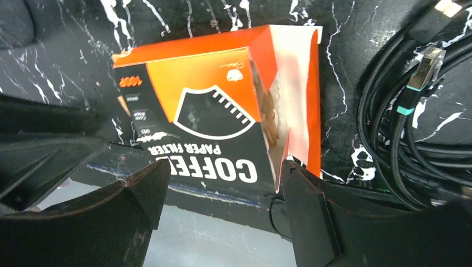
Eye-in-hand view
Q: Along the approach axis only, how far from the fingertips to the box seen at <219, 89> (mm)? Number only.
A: 60
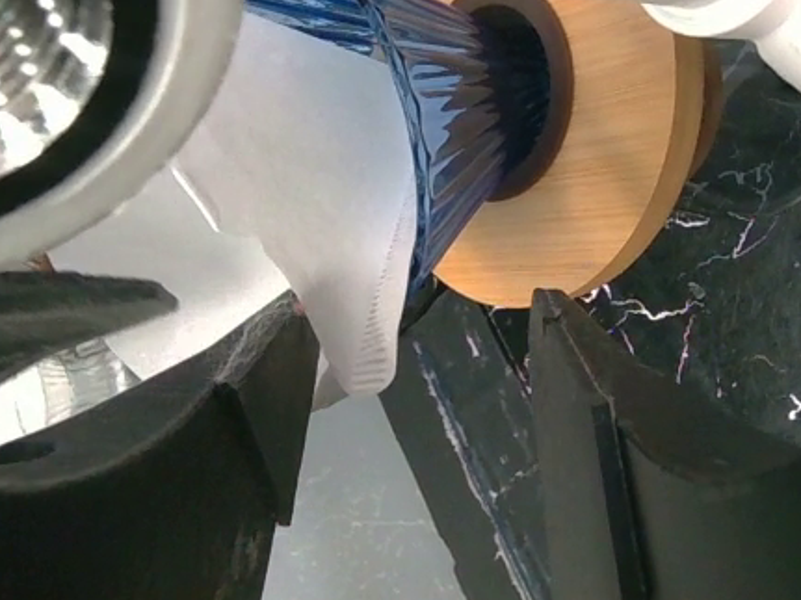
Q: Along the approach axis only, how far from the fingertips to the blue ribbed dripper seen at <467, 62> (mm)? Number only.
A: 59
